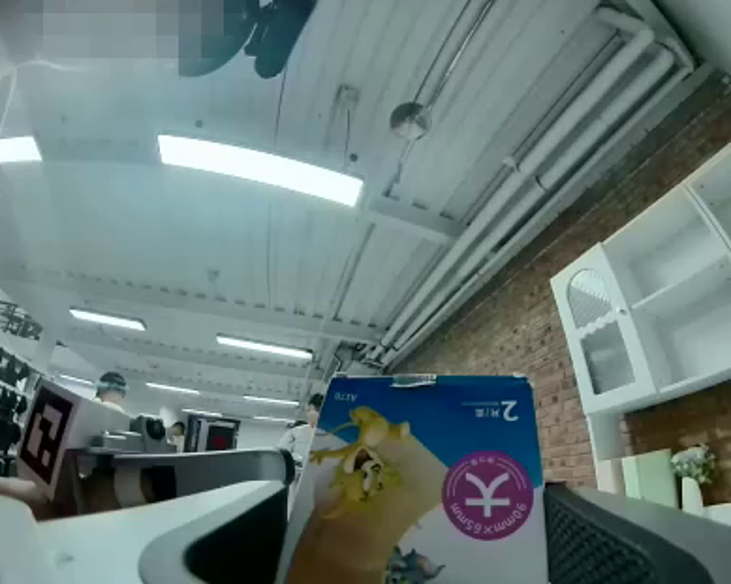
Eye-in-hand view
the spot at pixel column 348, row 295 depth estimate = 3.286 meters
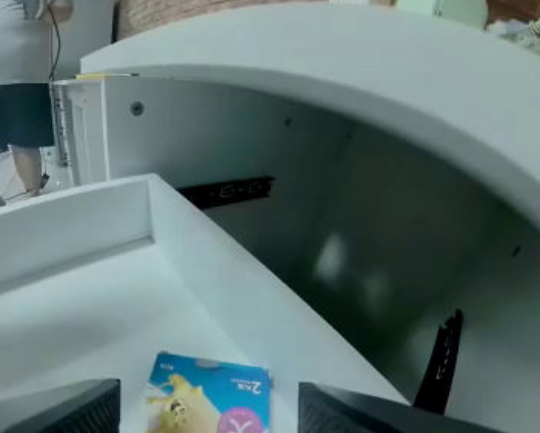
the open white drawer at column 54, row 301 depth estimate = 0.147 meters
